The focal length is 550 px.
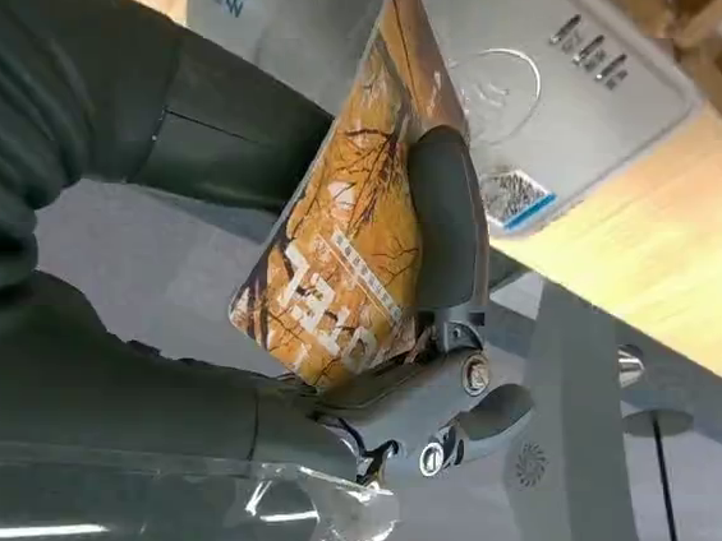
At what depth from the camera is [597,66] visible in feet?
0.43

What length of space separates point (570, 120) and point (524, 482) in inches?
46.93

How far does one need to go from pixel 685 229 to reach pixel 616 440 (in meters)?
1.16

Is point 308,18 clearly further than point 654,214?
No

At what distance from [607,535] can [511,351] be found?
2.765ft

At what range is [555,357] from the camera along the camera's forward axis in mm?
1251

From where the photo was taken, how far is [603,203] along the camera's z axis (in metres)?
0.20

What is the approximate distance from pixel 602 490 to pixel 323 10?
1.22 metres

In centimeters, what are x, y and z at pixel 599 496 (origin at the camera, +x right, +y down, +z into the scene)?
(49.4, 47.0, 109.6)

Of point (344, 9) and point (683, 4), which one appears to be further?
point (344, 9)

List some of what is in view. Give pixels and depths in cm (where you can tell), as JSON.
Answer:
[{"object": "orange card", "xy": [349, 237]}, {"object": "grey sensor", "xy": [591, 51], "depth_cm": 12.8}]

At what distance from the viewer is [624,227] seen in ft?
0.69

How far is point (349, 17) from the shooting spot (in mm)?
132

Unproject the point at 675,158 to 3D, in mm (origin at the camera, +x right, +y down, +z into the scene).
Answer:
(108, -39, 179)

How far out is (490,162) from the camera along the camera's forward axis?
158 millimetres

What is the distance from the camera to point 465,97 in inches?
5.58

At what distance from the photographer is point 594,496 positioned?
1.09m

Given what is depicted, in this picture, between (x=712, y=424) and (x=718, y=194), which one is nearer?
(x=718, y=194)
